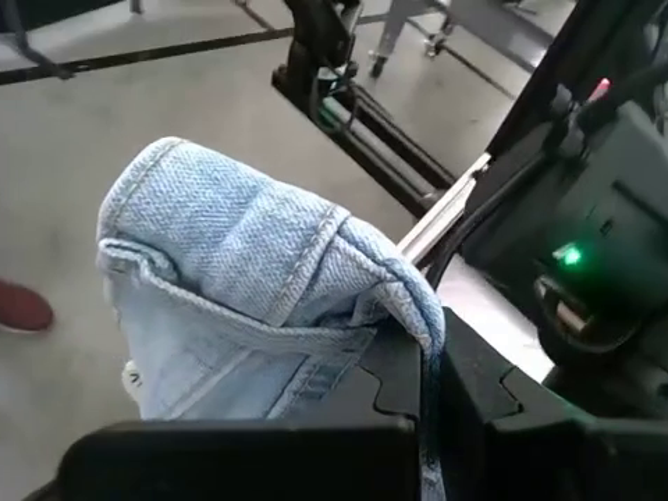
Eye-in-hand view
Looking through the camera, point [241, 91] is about 189.4 cm away.
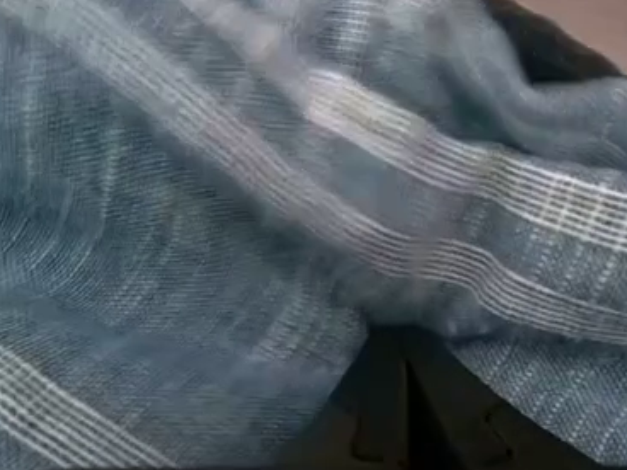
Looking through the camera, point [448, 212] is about 10.1 cm away.
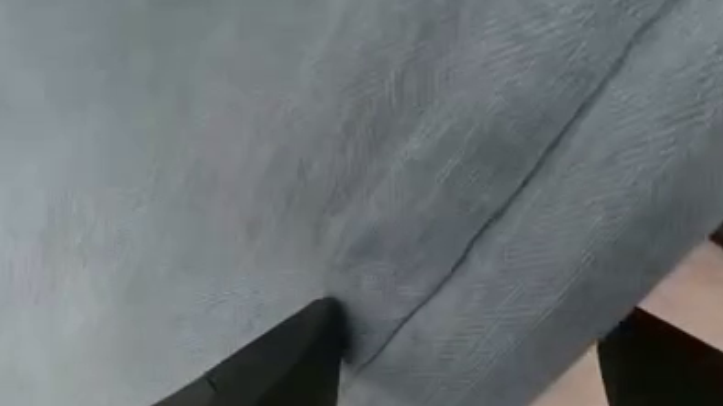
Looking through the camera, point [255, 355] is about 8.0 cm away.
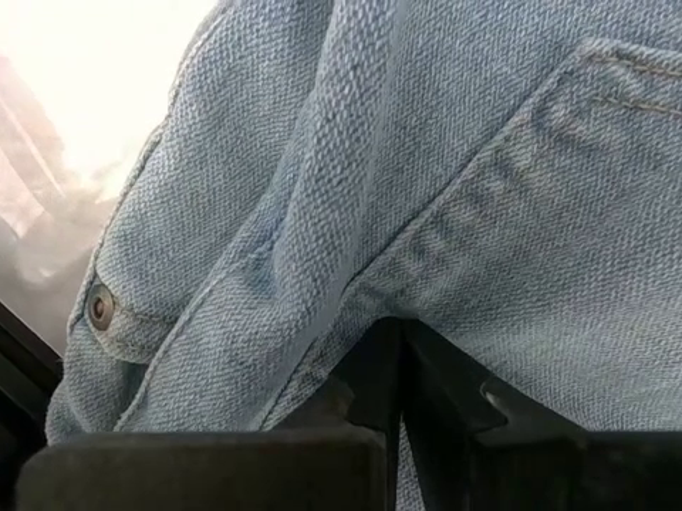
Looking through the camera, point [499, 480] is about 4.9 cm away.
